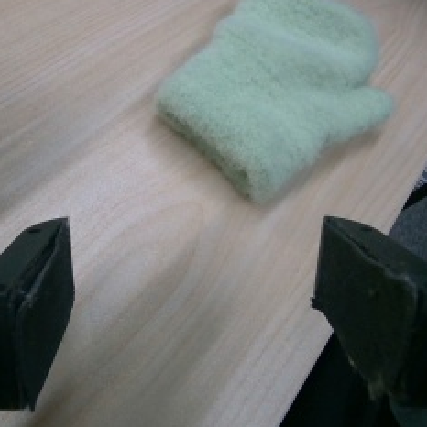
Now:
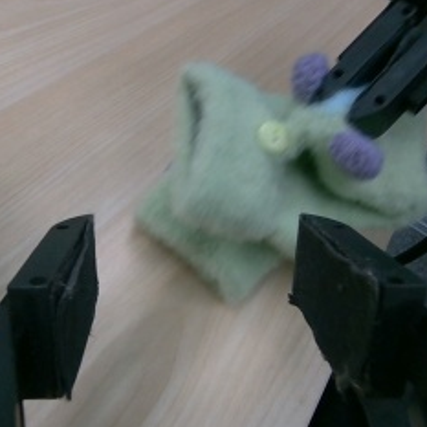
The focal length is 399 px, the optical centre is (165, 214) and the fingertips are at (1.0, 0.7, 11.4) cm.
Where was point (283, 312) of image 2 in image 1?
[312, 217]
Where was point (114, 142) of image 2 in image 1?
[136, 30]
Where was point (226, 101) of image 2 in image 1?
out of view
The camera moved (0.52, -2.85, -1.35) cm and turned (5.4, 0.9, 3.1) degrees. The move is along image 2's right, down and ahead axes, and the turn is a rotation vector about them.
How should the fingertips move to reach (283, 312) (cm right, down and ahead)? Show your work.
Match in image 1: (312, 217)
Lens distortion: small
With the camera's turn undone = (312, 217) rotated by (-5.4, -0.9, -3.1) degrees = (306, 247)
Disparity in y = 247 - 312 = -65 px
Pixels from centre = 247 - 214 = 33 px
Depth = (focal length * move down - pixels from centre * move ahead) / disparity = (399 * (-2.85) - 33 * (-1.35)) / (-65) = (-1137.15 - (-44.55)) / (-65) = -1092.6 / (-65) = 16.8 cm
Right of the camera = (x - centre x) * depth / focal length = (283 - 165) * 16.8 / 399 = 5.0 cm
Down from the camera = (y - centre y) * depth / focal length = (312 - 214) * 16.8 / 399 = 4.1 cm
Offset = (right, down, depth) - fingertips = (5.0, 4.1, 16.8) - (1.0, 0.7, 11.4) = (4.0, 3.4, 5.4) cm
Between the fingers? no
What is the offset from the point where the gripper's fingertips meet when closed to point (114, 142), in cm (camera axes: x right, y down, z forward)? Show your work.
Match in image 1: (136, 30)
Lens distortion: small
With the camera's turn undone = (136, 30) rotated by (-5.4, -0.9, -3.1) degrees = (122, 75)
Disparity in y = 75 - 142 = -67 px
Pixels from centre = 75 - 214 = -139 px
Depth = (focal length * move down - pixels from centre * move ahead) / disparity = (399 * (-2.85) - (-139) * (-1.35)) / (-67) = (-1137.15 - 187.65) / (-67) = -1324.8 / (-67) = 19.8 cm
Right of the camera = (x - centre x) * depth / focal length = (114 - 165) * 19.8 / 399 = -2.5 cm
Down from the camera = (y - centre y) * depth / focal length = (142 - 214) * 19.8 / 399 = -3.6 cm
Offset = (right, down, depth) - fingertips = (-2.5, -3.6, 19.8) - (1.0, 0.7, 11.4) = (-3.5, -4.3, 8.4) cm
Between the fingers? no
